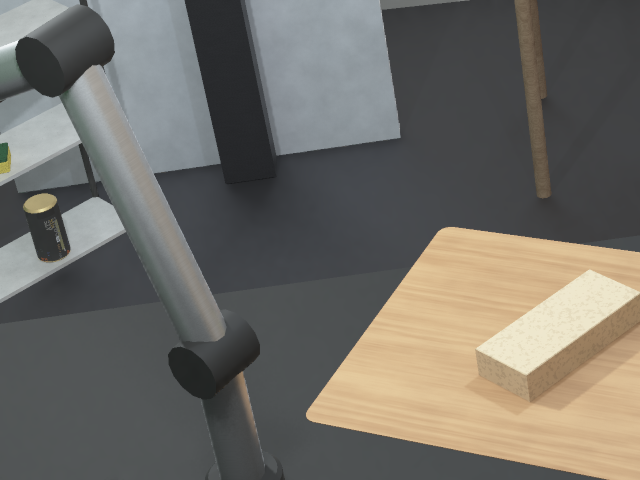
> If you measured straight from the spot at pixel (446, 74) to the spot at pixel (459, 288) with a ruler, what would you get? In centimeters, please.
Roughly 211 cm.
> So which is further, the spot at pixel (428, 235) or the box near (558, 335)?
My answer is the spot at pixel (428, 235).
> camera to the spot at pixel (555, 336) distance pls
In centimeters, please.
The spot at pixel (555, 336) sits about 175 cm away.
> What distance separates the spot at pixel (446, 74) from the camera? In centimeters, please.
Maybe 396 cm.
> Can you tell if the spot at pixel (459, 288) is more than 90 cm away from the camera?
yes
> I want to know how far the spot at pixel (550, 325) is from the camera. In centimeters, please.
That's 176 cm.
